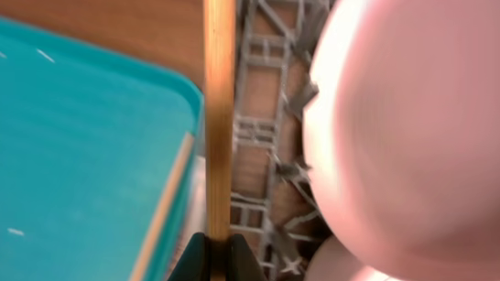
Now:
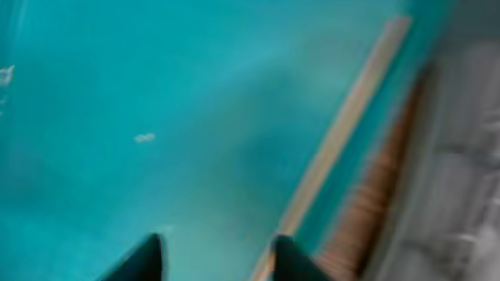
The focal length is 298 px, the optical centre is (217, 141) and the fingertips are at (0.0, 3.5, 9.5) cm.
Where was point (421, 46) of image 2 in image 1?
[199, 152]
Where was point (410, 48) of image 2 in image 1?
[195, 156]
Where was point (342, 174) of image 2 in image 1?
[166, 238]
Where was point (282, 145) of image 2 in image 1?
[123, 231]
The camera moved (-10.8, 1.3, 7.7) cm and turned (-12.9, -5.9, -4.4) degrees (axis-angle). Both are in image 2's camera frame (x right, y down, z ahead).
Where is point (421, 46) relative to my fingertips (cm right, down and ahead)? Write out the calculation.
Match in image 1: (199, 152)
Lens distortion: small
With the camera's turn undone = (199, 152) rotated by (12.9, 5.9, 4.4) degrees = (232, 84)
Parallax in x = 232 - 421 = -189 px
Pixels from centre = 232 - 217 = 15 px
Depth = (focal length × move right - pixels from centre × move ahead) / parallax = (298 × (-10.8) - 15 × 7.7) / (-189) = (-3218.4 - 115.5) / (-189) = -3333.9 / (-189) = 17.6 cm
Right of the camera ≈ 12.2 cm
Down from the camera ≈ -5.7 cm
From the fingertips = (right, down, depth) - fingertips = (12.2, -5.7, 17.6) - (0.0, 3.5, 9.5) = (12.2, -9.2, 8.1) cm
Between the fingers? no
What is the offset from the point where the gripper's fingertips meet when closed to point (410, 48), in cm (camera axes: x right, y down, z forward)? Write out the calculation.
Match in image 1: (195, 156)
Lens distortion: small
With the camera's turn undone = (195, 156) rotated by (12.9, 5.9, 4.4) degrees = (227, 88)
Parallax in x = 227 - 410 = -183 px
Pixels from centre = 227 - 217 = 10 px
Depth = (focal length × move right - pixels from centre × move ahead) / parallax = (298 × (-10.8) - 10 × 7.7) / (-183) = (-3218.4 - 77) / (-183) = -3295.4 / (-183) = 18.0 cm
Right of the camera ≈ 11.8 cm
Down from the camera ≈ -5.7 cm
From the fingertips = (right, down, depth) - fingertips = (11.8, -5.7, 18.0) - (0.0, 3.5, 9.5) = (11.8, -9.2, 8.5) cm
Between the fingers? no
